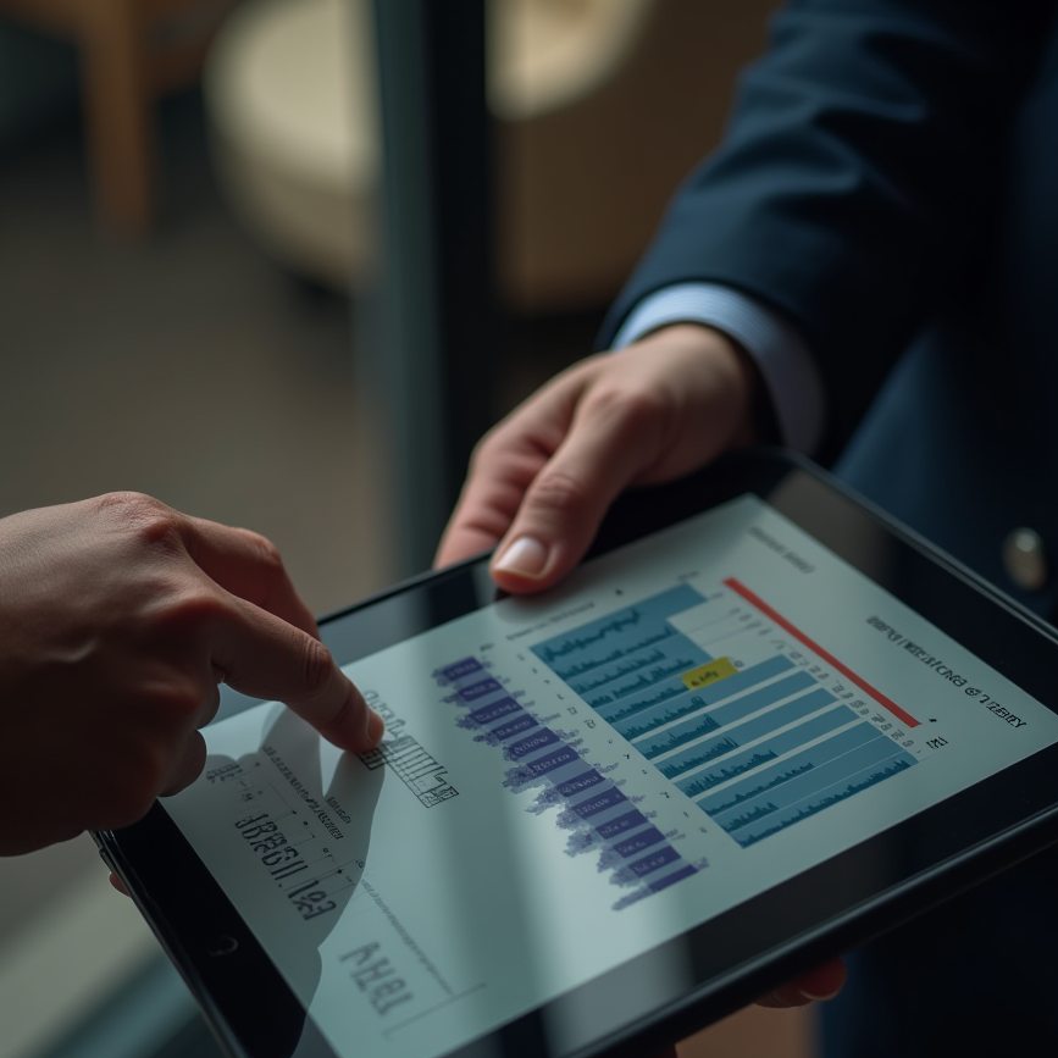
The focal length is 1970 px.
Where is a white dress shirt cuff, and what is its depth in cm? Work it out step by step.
Position in the image: (752, 341)
Edge pixels: (660, 291), (823, 405)
Size in the image = √((823 - 660)² + (405 - 291)²) = 199 px
Real size ≈ 6.5 cm
Distance from the camera = focal length · real size / size in the image = 1970 · 6.5 / 199 = 64.3 cm
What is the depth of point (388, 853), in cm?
52.9
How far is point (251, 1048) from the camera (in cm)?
49.0
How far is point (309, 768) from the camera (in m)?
0.551
